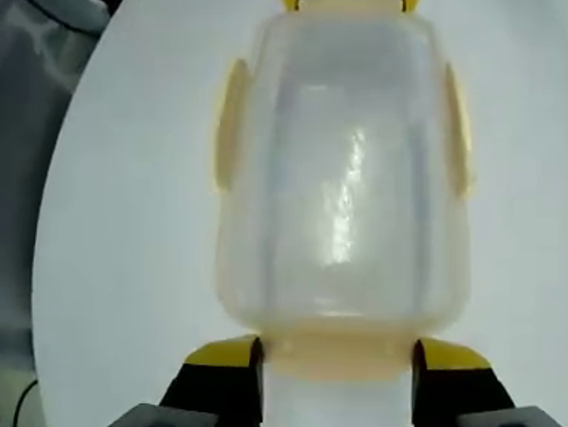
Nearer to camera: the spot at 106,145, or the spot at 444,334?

the spot at 444,334

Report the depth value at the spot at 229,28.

about 26.3 centimeters

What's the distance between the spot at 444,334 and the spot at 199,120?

about 24.2 centimeters

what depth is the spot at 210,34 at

about 26.5 centimeters

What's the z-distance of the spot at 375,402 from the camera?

about 17.4 centimeters

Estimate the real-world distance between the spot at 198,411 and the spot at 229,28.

about 30.2 centimeters

